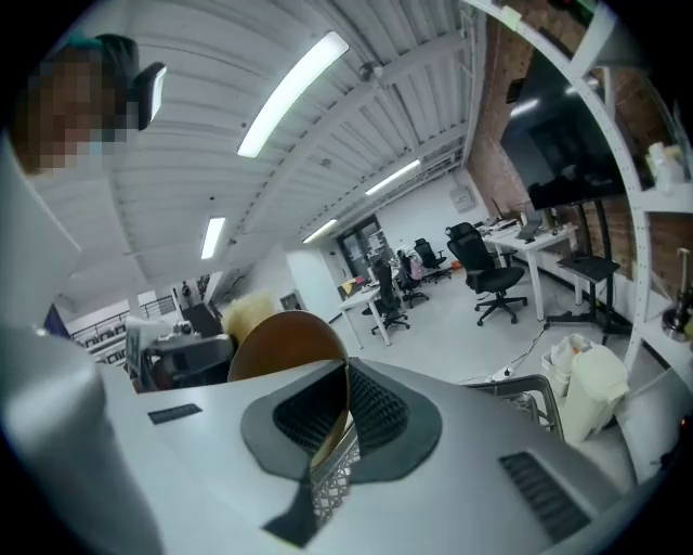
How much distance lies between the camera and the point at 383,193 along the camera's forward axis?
3953 mm

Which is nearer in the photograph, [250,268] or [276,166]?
[276,166]

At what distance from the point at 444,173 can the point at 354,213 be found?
8.937 ft

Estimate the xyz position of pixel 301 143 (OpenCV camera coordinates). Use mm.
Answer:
(-547, -1590, 1571)

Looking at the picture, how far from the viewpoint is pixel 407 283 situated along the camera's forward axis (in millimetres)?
3006

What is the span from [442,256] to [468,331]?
3.126 metres

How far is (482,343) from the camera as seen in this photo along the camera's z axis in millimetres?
1249

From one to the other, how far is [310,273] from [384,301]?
111.67 inches

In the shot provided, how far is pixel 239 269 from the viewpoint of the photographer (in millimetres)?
4679

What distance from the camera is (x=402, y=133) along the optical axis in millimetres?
2002

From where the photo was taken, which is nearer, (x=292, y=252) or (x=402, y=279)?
(x=402, y=279)

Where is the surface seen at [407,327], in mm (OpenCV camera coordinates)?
(895, 743, 2316)

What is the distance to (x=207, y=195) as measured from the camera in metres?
1.625

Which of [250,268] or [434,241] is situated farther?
[250,268]

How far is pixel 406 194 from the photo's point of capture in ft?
13.934

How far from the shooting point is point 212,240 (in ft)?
6.477

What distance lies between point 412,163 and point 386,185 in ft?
3.954

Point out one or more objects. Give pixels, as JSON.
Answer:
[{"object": "bowl", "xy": [283, 340]}]
